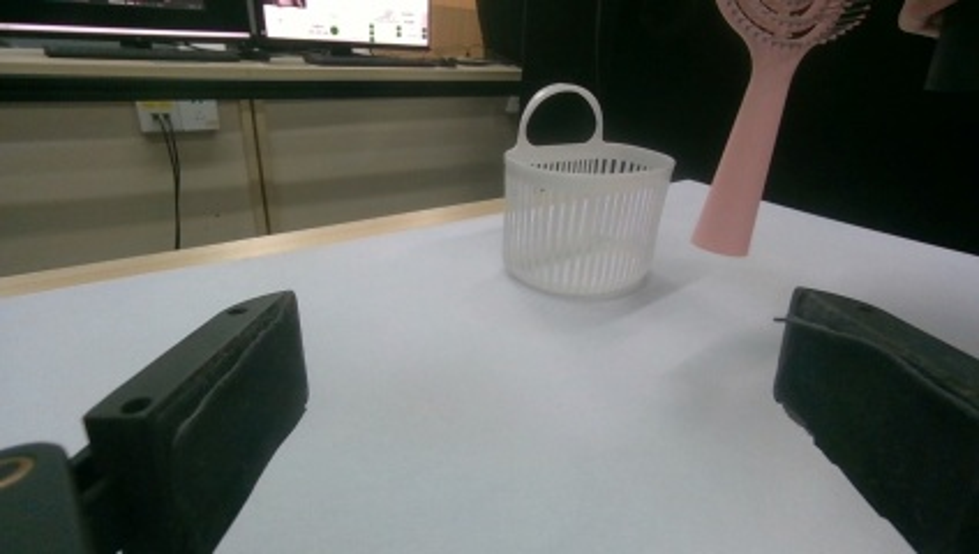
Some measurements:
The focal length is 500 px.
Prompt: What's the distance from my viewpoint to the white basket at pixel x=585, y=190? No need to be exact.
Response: 33 cm.

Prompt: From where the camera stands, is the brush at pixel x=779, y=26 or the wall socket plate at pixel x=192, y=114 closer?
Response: The brush.

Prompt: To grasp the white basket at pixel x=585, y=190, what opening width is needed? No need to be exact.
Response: 12 cm.

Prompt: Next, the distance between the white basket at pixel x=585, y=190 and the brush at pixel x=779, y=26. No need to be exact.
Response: 13 cm.

